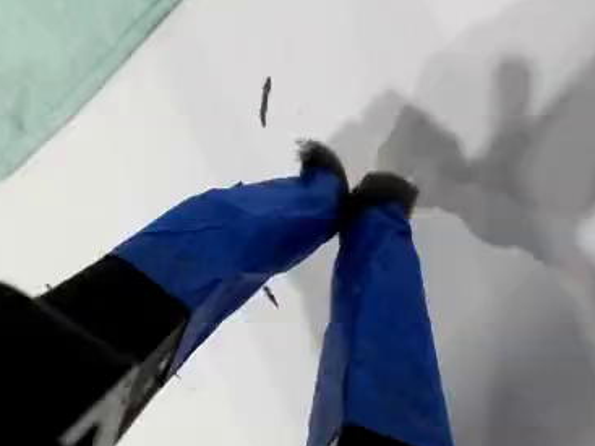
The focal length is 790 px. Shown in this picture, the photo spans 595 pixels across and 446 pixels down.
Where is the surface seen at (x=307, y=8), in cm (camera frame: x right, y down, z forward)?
(0.3, -5.2, 19.6)

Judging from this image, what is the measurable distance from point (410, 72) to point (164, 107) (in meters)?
0.08

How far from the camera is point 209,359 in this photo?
9.17 inches

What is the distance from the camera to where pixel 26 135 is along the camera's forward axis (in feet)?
0.84

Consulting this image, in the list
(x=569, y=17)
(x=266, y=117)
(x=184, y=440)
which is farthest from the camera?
(x=184, y=440)

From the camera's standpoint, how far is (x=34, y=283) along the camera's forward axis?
0.27 metres

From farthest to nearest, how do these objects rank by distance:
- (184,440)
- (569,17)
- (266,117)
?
(184,440)
(266,117)
(569,17)

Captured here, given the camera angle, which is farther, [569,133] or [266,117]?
[266,117]

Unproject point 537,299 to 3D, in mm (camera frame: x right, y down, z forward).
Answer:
(53, 17, 173)

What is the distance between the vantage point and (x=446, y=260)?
0.18 m

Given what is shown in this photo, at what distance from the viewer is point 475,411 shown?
18.5 centimetres

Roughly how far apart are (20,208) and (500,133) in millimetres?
169

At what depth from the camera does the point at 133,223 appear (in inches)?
9.54

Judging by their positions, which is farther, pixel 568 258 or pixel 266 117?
pixel 266 117

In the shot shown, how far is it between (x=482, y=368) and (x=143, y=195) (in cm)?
11.3

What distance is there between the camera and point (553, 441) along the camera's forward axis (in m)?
0.17

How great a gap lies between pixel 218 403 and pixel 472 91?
11.8cm

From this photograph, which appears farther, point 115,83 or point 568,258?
point 115,83

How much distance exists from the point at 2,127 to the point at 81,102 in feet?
0.11

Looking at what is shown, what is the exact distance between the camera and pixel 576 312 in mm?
168

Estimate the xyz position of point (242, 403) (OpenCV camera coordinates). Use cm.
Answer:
(-1.6, 5.2, 22.8)

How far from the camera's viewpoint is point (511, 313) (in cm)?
17.6

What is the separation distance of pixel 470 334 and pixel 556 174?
43 mm
